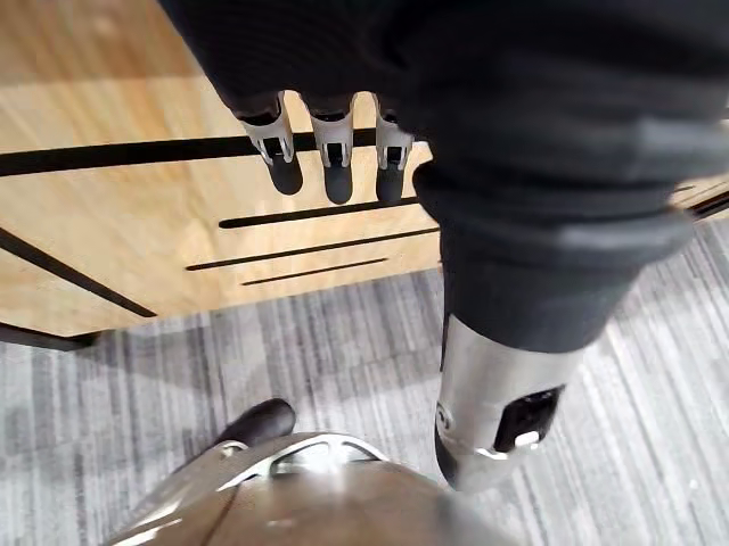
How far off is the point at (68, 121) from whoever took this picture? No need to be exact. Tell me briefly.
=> 6 inches or so.
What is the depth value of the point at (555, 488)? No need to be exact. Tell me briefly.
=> Close to 26 inches.
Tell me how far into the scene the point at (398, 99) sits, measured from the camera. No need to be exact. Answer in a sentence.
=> It's 3 inches away.
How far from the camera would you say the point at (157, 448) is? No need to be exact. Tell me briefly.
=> Close to 21 inches.
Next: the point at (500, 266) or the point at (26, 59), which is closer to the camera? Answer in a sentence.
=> The point at (500, 266) is the nearer one.
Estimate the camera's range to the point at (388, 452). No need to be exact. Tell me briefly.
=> Around 24 inches.
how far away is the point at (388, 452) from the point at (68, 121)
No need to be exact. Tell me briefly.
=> Just about 25 inches.
